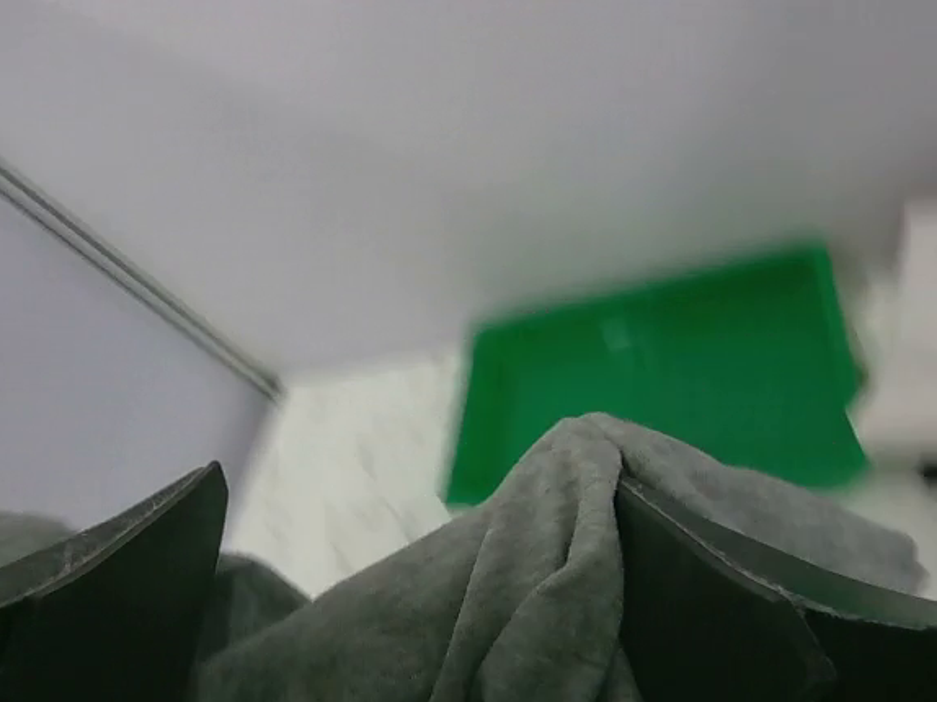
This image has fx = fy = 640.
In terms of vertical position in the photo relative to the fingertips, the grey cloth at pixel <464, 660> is further down.
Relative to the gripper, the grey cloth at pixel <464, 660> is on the right.
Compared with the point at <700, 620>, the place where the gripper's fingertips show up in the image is higher.
